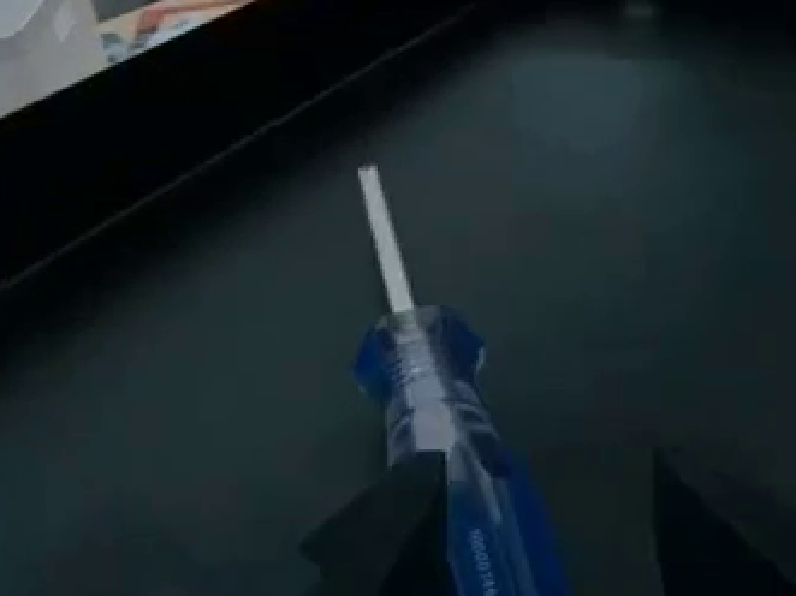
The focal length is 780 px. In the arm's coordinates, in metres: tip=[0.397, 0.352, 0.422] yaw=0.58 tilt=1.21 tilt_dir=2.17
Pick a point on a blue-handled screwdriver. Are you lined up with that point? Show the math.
Blue-handled screwdriver: at (448, 428)
Going straight down, the gripper lands at: (546, 520)
Error right in the image ≈ -0.014 m
Error up in the image ≈ 0.020 m
Image right, in the arm's axes = (cos(yaw), sin(yaw)) = (cos(0.58), sin(0.58)) = (0.836, 0.548)
Image up, in the arm's axes = (-sin(yaw), cos(yaw)) = (-0.548, 0.836)
Move = error right × image right + error up × image up = -0.014 × (0.836, 0.548) + 0.020 × (-0.548, 0.836) = (-0.023, 0.009) m
New position = tip + move = (0.397, 0.352) + (-0.023, 0.009) = (0.374, 0.361) m
Distance to move = √((-0.023)² + 0.009²) = 0.025 m
Lined up (within 0.02 m)? 0.025 ≥ 0.02, so no
